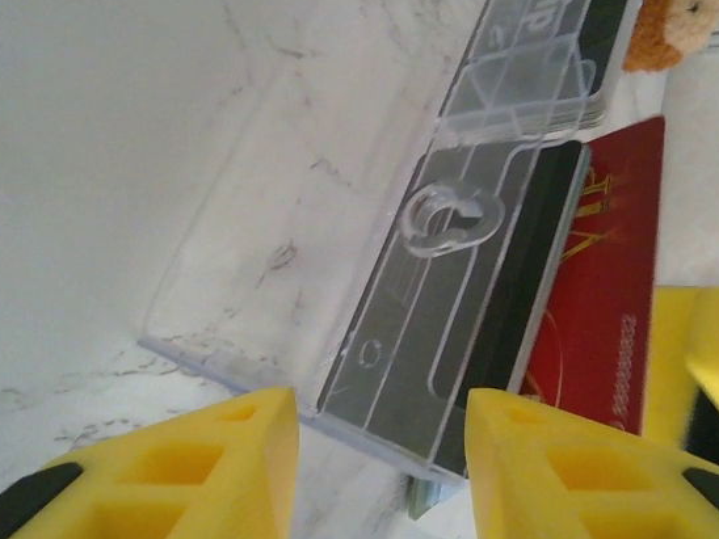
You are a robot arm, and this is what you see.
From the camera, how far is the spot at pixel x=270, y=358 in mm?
191 mm
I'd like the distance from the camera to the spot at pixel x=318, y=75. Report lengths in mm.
186 mm
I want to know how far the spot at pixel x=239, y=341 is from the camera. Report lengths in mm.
178 mm
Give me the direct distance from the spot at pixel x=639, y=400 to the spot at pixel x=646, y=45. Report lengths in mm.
373 mm
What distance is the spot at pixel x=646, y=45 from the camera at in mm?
383 mm
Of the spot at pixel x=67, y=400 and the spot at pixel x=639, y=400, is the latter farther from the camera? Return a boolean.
False
